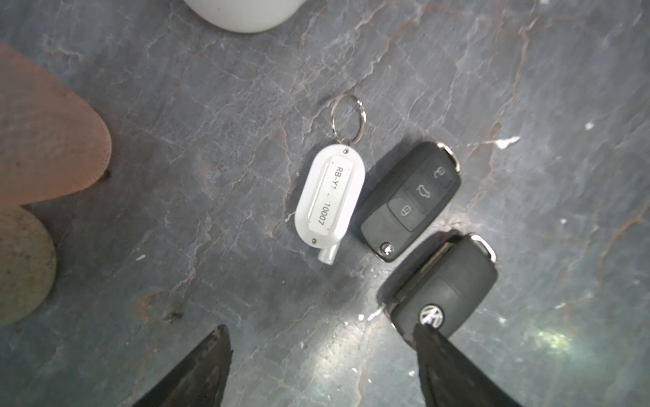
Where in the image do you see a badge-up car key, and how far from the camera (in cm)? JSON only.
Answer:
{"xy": [447, 288], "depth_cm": 12.1}

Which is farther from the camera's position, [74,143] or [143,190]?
[143,190]

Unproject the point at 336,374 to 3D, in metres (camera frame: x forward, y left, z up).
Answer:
(0.136, -0.008, -0.094)

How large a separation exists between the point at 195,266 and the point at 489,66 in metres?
0.208

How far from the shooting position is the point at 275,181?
13.3 centimetres

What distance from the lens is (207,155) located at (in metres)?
0.131

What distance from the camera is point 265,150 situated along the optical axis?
133 mm

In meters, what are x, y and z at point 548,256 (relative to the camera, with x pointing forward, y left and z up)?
(0.142, -0.142, -0.030)

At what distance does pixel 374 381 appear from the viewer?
0.137 m

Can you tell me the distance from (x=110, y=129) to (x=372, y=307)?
0.586 feet

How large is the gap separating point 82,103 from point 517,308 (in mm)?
267

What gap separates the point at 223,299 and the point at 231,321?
0.013 m

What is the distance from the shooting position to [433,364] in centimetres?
7.9

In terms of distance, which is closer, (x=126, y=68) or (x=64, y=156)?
(x=64, y=156)

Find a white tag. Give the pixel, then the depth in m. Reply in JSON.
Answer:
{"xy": [328, 197], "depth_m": 0.122}

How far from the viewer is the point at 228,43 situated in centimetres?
13.1

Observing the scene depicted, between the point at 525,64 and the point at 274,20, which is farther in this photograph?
the point at 525,64

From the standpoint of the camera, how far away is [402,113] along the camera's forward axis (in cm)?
13.6

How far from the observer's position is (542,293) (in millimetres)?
142
